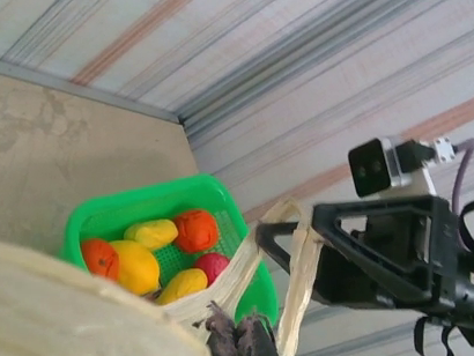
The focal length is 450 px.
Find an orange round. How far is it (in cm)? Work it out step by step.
Position in the image: (197, 228)
Edge pixels: (195, 209), (197, 251)
Apparent size = √((197 − 195)² + (251 − 209)²) = 42 px
Real size ≈ 6.6 cm
Depth = focal length × real size ÷ apparent size = 450 × 6.6 ÷ 42 = 70.7 cm
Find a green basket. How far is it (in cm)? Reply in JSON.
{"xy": [102, 216], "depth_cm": 53.6}
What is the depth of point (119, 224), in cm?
60.6
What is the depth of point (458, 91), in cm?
75.3
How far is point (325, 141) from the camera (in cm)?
86.2
